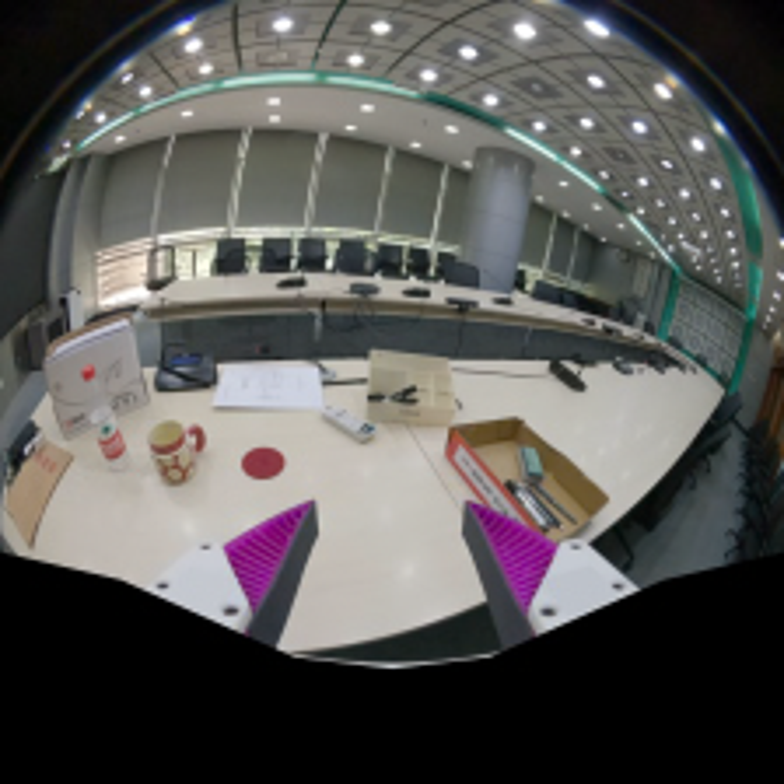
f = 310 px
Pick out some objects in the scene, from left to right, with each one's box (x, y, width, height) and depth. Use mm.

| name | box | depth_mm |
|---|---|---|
| black office chair | [144, 245, 34, 45] | 3523 |
| patterned ceramic mug | [147, 420, 59, 66] | 422 |
| white paper sheet | [214, 364, 108, 46] | 754 |
| black office chair | [214, 238, 34, 38] | 3371 |
| red round coaster | [242, 448, 42, 32] | 550 |
| black office chair | [259, 238, 31, 35] | 4152 |
| black office chair | [298, 238, 31, 35] | 4565 |
| white remote control | [322, 406, 56, 38] | 674 |
| black office chair | [336, 242, 38, 34] | 4761 |
| cardboard box | [368, 350, 87, 77] | 782 |
| black office chair | [374, 245, 28, 31] | 5340 |
| black office chair | [406, 248, 24, 28] | 5716 |
| cardboard box | [444, 416, 165, 126] | 706 |
| black office chair | [444, 259, 36, 28] | 3507 |
| black office chair | [532, 280, 28, 24] | 3820 |

